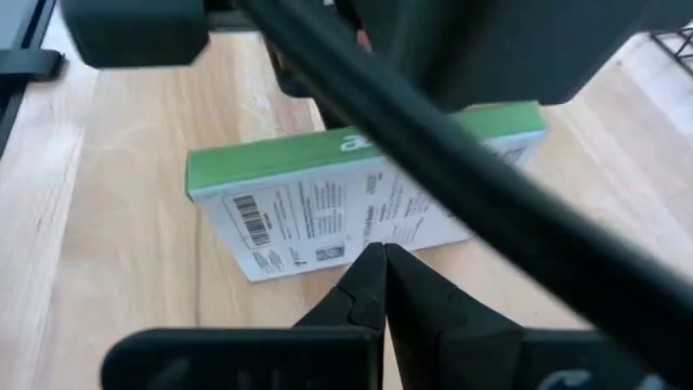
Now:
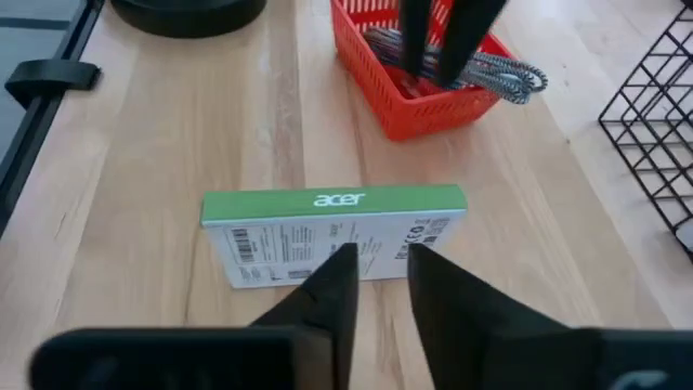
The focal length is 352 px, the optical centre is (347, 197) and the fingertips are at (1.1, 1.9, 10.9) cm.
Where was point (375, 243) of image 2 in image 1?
[423, 198]
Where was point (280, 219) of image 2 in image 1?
[298, 174]
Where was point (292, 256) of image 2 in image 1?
[319, 229]
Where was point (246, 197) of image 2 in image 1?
[245, 152]
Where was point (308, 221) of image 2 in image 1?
[335, 173]
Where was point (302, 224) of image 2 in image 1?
[328, 179]
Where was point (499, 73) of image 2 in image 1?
out of view
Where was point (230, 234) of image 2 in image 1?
[232, 206]
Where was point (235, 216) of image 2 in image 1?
[235, 177]
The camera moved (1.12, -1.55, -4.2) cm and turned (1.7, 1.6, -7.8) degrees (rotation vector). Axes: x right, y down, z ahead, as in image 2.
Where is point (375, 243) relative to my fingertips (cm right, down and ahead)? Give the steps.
Match in image 1: (423, 198)
Lens distortion: small
With the camera's turn undone = (423, 198) rotated by (-1.7, -1.6, 7.8) degrees = (411, 218)
Parallax in x = 411 − 375 = 36 px
Pixels from centre = 411 − 347 = 64 px
Depth = (focal length × move right − pixels from centre × move ahead) / parallax = (352 × 1.12 − 64 × (-4.2)) / 36 = (394.24 − (-268.8)) / 36 = 663.04 / 36 = 18.4 cm
Right of the camera = (x − centre x) × depth / focal length = (375 − 347) × 18.4 / 352 = 1.5 cm
Down from the camera = (y − centre y) × depth / focal length = (243 − 197) × 18.4 / 352 = 2.4 cm
Offset = (right, down, depth) − fingertips = (1.5, 2.4, 18.4) − (1.1, 1.9, 10.9) = (0.4, 0.5, 7.5) cm
Would closing now pinch that exact spot? no
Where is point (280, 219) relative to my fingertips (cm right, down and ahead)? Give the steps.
Match in image 1: (298, 174)
Lens distortion: small
With the camera's turn undone = (298, 174) rotated by (-1.7, -1.6, 7.8) degrees = (291, 177)
Parallax in y = 177 − 219 = -42 px
Pixels from centre = 177 − 197 = -20 px
Depth = (focal length × move down − pixels from centre × move ahead) / parallax = (352 × (-1.55) − (-20) × (-4.2)) / (-42) = (-545.6 − 84) / (-42) = -629.6 / (-42) = 15.0 cm
Right of the camera = (x − centre x) × depth / focal length = (280 − 347) × 15.0 / 352 = -2.9 cm
Down from the camera = (y − centre y) × depth / focal length = (219 − 197) × 15.0 / 352 = 0.9 cm
Offset = (right, down, depth) − fingertips = (-2.9, 0.9, 15.0) − (1.1, 1.9, 10.9) = (-4.0, -1.0, 4.1) cm
Would closing now pinch that exact spot? no
